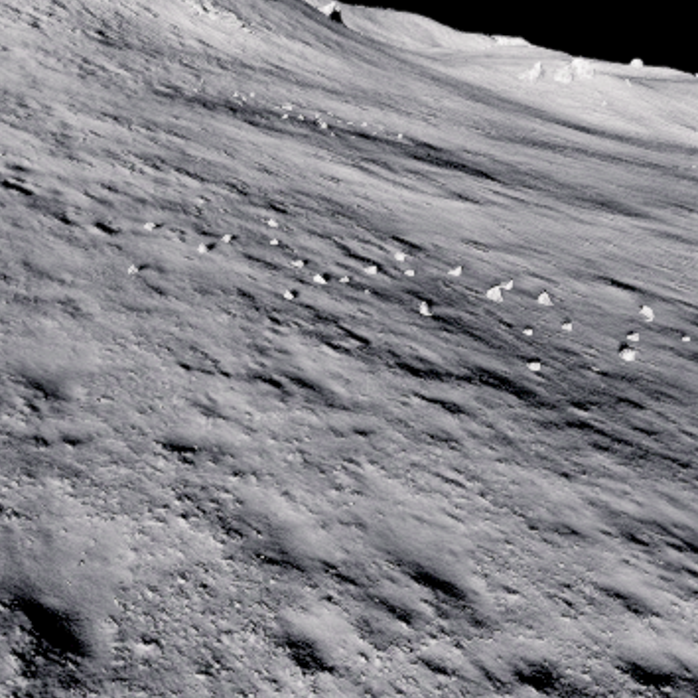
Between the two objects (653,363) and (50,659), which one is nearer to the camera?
(50,659)

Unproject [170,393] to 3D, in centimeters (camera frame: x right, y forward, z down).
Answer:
(-267, 908, 67)

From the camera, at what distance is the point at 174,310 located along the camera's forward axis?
1153cm

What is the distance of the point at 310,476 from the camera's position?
8176 millimetres

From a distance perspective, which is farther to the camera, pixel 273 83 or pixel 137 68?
pixel 273 83

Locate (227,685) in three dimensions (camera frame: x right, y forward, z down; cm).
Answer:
(-107, 520, 297)

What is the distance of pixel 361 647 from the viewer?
5972mm

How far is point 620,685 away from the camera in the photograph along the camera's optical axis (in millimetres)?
6464

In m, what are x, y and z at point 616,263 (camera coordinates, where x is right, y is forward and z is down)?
(8.57, 22.69, -2.67)

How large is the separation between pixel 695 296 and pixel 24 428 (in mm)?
19985

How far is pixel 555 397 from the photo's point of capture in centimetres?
1220

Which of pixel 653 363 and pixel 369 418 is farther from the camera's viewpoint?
pixel 653 363

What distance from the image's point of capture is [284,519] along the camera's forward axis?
23.9 ft

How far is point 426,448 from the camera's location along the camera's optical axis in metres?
9.50

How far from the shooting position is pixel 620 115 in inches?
3514

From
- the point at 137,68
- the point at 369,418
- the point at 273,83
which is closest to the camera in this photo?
the point at 369,418

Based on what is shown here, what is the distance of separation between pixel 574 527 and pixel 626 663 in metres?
2.13

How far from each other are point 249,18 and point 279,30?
3.02m

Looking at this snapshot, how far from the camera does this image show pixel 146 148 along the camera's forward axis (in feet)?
71.2

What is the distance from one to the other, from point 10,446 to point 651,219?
1208 inches

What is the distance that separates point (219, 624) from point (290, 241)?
1224 cm

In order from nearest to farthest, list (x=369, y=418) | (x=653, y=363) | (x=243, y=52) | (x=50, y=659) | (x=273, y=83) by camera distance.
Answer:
(x=50, y=659) < (x=369, y=418) < (x=653, y=363) < (x=273, y=83) < (x=243, y=52)

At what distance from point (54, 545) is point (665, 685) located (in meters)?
6.42
